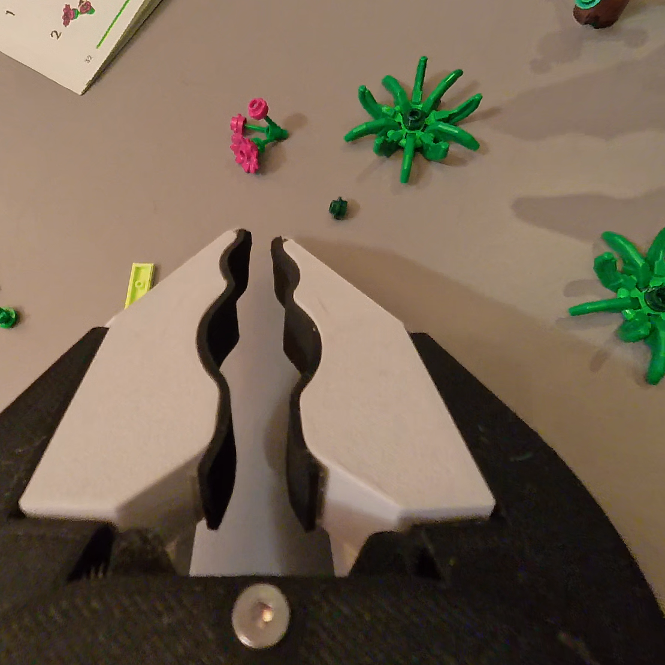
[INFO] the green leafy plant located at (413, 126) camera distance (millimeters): 169
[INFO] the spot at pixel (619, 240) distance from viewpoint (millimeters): 157
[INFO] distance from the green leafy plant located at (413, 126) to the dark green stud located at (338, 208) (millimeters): 41
